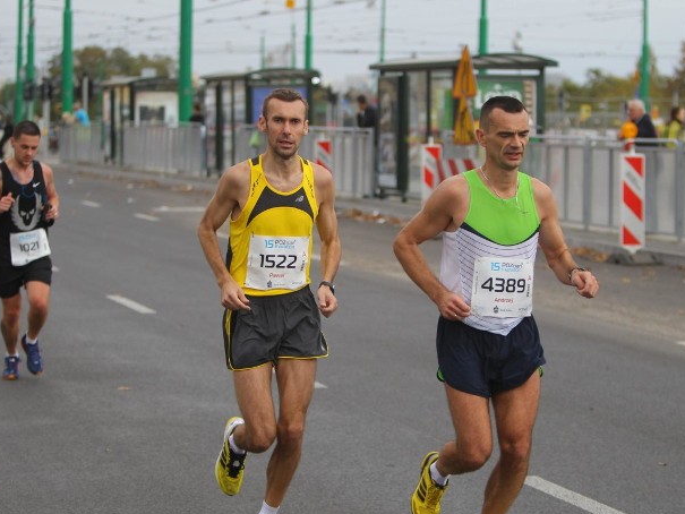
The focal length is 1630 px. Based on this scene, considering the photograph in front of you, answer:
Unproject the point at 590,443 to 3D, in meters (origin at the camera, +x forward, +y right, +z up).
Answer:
(8.79, 1.35, -1.01)

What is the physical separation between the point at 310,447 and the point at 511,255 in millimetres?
2895

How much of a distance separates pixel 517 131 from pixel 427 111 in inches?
904

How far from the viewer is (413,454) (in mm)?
8436

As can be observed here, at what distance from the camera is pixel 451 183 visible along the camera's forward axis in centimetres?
611

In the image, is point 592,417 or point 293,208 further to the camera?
point 592,417

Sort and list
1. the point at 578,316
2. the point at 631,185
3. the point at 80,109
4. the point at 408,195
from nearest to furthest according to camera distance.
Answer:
the point at 578,316 → the point at 631,185 → the point at 408,195 → the point at 80,109

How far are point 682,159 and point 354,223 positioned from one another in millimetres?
7829

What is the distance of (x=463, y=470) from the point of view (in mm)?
6135

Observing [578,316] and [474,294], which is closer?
[474,294]

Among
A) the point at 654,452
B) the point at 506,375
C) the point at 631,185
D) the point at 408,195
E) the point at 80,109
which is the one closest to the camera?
the point at 506,375

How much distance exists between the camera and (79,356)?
12.0m

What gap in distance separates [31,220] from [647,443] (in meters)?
4.41

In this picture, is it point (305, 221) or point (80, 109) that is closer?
point (305, 221)

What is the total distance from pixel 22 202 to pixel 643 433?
4.38 metres

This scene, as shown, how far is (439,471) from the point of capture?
6262 mm

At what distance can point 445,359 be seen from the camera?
6044 millimetres

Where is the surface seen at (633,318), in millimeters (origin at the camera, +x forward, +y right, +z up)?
(14601, 2624, -556)

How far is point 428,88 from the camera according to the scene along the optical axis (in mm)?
28778

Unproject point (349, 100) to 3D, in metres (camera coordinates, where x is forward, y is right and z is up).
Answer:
(71.41, 0.30, 6.88)

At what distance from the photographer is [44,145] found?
64.6 meters

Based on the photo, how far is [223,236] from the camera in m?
24.1

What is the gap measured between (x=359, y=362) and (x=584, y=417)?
100 inches
